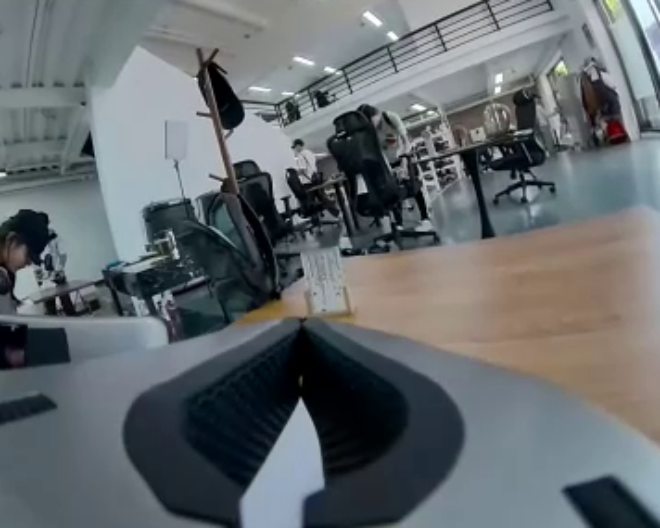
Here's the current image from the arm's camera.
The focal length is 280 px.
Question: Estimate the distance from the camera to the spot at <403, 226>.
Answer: 2.68 m.

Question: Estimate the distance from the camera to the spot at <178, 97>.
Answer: 3.11 m.

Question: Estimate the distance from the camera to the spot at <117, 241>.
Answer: 2.52 m.

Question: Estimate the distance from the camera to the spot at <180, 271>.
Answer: 1.50 m.

